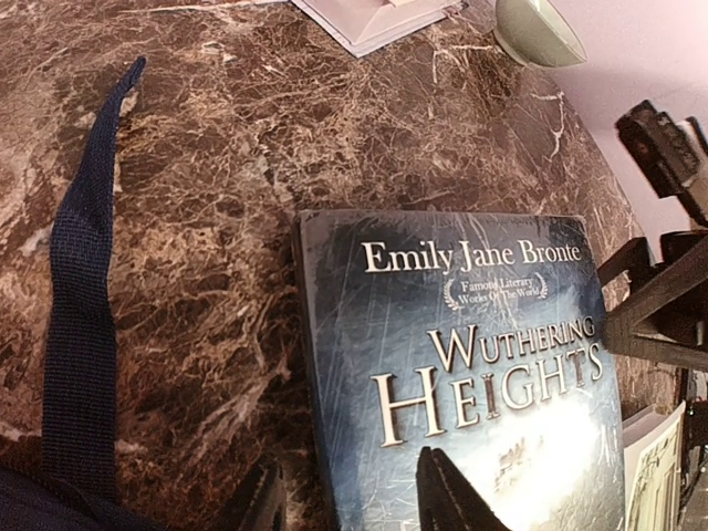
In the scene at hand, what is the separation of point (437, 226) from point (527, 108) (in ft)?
0.788

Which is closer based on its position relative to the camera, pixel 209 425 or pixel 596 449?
pixel 209 425

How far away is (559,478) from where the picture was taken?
0.411 ft

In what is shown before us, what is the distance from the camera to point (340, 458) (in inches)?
4.24

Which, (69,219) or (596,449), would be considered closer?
(69,219)

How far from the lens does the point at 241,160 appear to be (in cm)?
14.3

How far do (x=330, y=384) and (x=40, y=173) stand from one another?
125 millimetres

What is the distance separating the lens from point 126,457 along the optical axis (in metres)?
0.093

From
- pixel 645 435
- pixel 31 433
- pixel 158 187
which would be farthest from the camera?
pixel 645 435

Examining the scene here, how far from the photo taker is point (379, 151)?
0.597ft

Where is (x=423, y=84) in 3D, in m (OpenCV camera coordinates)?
(0.050, -0.117, 0.222)

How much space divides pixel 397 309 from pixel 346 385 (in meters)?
0.031

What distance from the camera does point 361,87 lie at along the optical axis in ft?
0.626

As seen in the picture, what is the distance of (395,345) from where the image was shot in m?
0.123

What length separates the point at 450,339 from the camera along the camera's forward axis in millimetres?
129

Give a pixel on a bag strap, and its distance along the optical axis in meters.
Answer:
(83, 266), 0.101 meters

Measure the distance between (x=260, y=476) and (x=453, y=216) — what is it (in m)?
0.116

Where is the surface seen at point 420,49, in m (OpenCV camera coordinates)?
(0.054, -0.155, 0.237)
